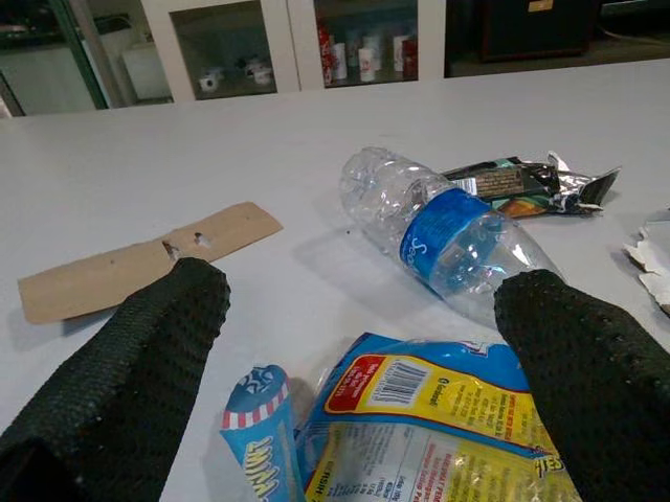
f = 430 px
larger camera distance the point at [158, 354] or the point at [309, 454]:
the point at [309, 454]
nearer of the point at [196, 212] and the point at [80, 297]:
the point at [80, 297]
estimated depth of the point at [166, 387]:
0.07m
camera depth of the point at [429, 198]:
0.21m
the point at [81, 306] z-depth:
0.23m
